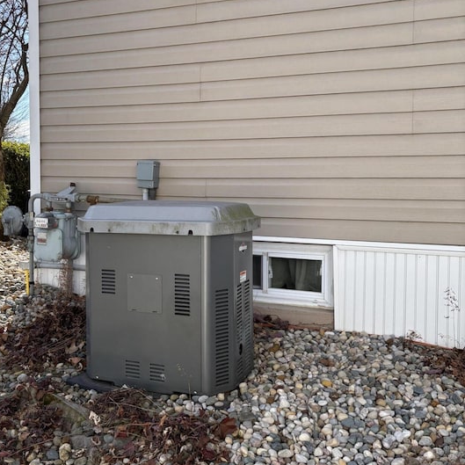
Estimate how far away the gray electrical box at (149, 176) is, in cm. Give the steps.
Opposite edges: (147, 159), (147, 189)
Physical size ≈ 21.8 cm
Apparent size = 189 - 159 = 30 px
Focal length ≈ 580 px
Depth = focal length × physical size / apparent size = 580 × 21.8 / 30 = 421.5 cm
